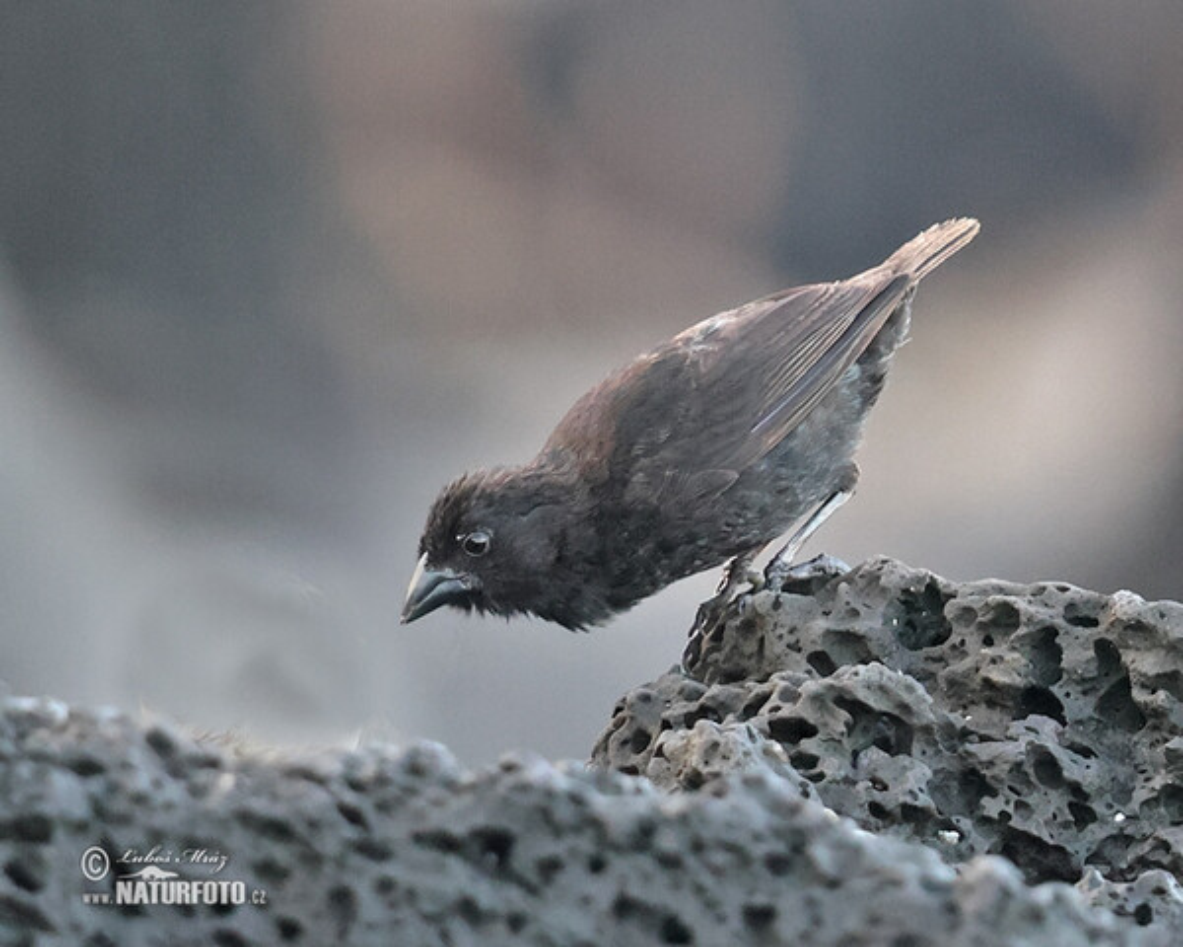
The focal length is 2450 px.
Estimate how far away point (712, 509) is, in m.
0.440
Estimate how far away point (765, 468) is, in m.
0.452
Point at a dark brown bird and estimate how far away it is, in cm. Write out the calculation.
Pixel: (683, 456)
Endpoints: (403, 618), (974, 231)
Size in the image = √((974 − 403)² + (618 − 231)²) = 690 px
Physical size ≈ 12.5 cm
Distance = focal length × physical size ÷ size in the image = 2450 × 12.5 ÷ 690 = 44.4 cm
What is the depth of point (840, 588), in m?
0.375
